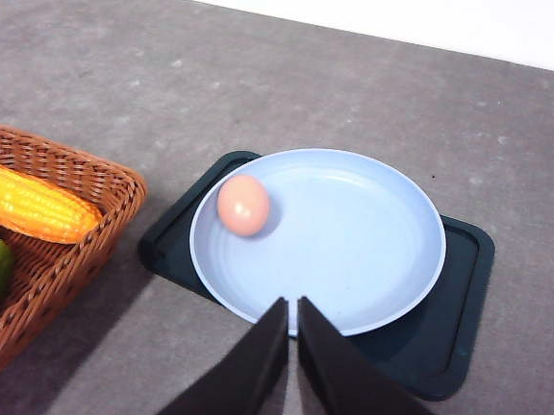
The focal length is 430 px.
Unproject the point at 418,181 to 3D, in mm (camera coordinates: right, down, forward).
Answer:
(141, -26, 427)

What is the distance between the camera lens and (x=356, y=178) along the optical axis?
402 mm

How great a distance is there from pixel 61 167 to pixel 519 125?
1.567 feet

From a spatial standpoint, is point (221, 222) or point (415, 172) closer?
point (221, 222)

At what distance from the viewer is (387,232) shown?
362 millimetres

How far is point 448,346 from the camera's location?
30.0 cm

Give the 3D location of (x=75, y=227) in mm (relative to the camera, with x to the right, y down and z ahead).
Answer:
(-152, 15, 336)

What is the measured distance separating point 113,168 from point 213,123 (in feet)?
0.571

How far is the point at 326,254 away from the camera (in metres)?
0.353

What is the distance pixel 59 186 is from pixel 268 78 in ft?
0.985

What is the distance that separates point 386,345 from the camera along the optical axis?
0.301 metres

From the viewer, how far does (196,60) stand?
606mm

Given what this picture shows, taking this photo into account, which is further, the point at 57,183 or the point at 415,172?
the point at 415,172

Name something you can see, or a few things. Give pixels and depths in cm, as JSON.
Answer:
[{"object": "pinkish-tan egg", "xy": [244, 204], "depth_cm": 34.7}, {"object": "brown wicker basket", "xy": [62, 263], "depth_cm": 28.4}, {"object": "light-blue plate", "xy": [360, 245], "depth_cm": 35.7}, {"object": "yellow corn cob", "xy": [29, 202], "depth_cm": 34.1}, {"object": "black tray", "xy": [445, 352], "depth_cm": 29.6}]

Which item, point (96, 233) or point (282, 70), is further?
point (282, 70)

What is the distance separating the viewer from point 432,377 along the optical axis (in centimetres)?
28.3

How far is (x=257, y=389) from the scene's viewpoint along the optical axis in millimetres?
76

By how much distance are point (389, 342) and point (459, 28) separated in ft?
1.623
